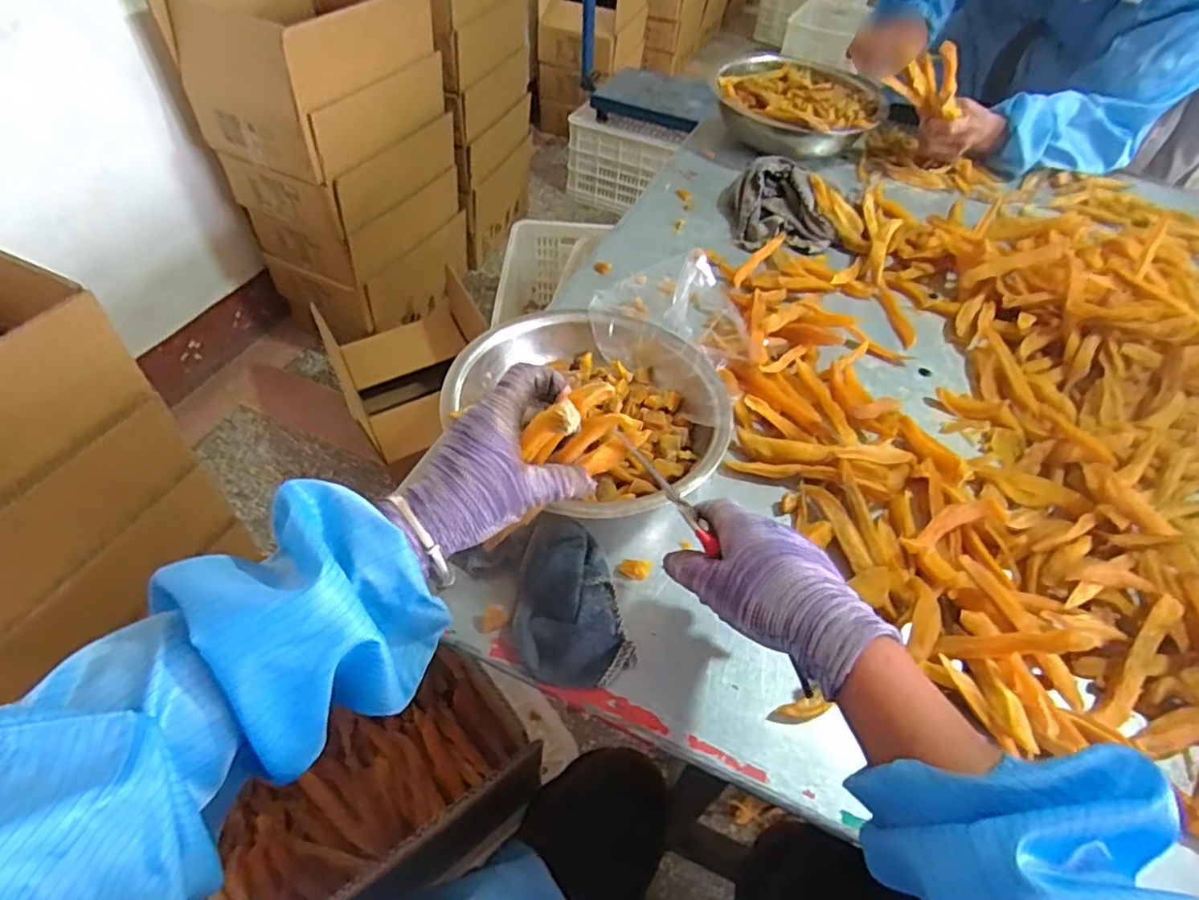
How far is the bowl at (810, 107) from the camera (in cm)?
108.3
